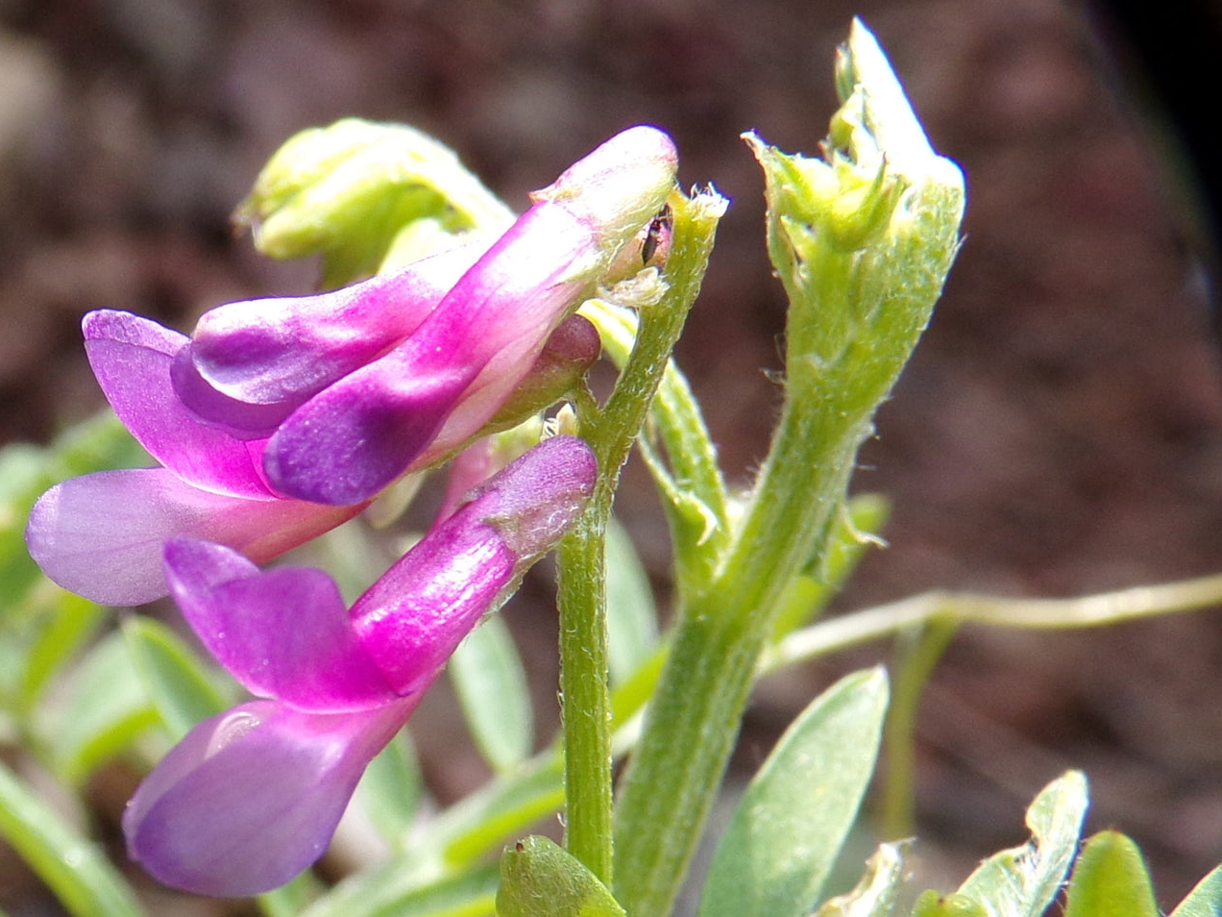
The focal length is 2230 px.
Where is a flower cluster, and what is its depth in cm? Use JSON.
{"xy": [310, 471], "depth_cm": 4.9}
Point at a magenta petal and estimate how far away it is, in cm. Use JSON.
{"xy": [143, 519], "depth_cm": 5.4}
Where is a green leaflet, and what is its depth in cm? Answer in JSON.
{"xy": [1032, 864], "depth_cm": 5.6}
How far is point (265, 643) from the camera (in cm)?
4.9
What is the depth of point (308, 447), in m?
0.049
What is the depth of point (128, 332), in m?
0.053
